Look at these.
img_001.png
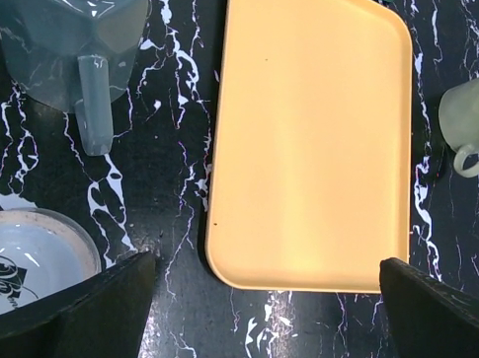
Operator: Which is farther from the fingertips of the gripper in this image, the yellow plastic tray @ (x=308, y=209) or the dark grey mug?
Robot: yellow plastic tray
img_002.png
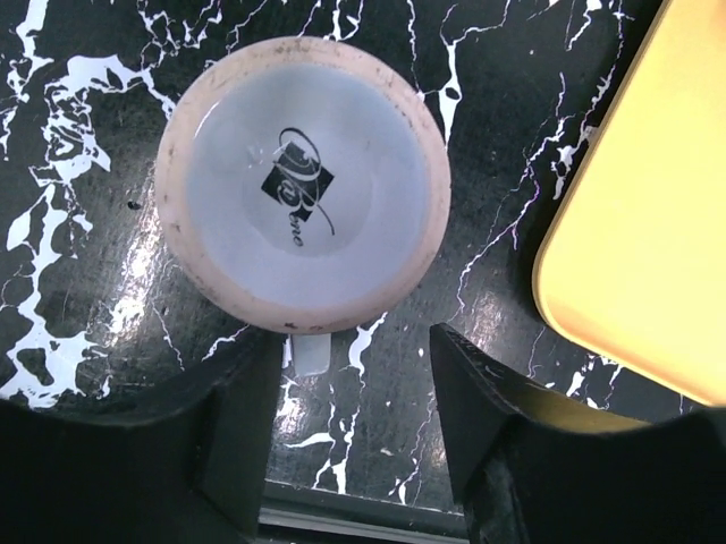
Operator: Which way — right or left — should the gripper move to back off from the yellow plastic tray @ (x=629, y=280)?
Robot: left
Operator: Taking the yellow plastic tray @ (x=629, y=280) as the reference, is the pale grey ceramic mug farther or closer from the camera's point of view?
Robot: closer
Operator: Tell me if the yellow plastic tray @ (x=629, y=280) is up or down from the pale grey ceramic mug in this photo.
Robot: down
